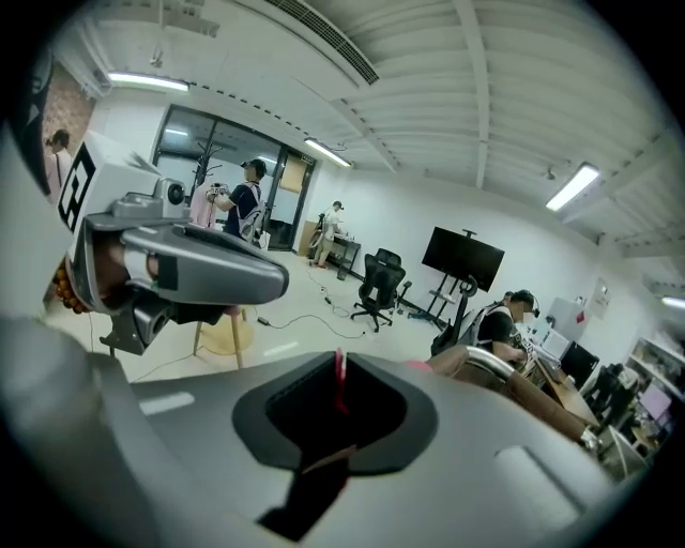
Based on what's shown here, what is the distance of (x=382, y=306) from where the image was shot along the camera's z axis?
192.7 cm
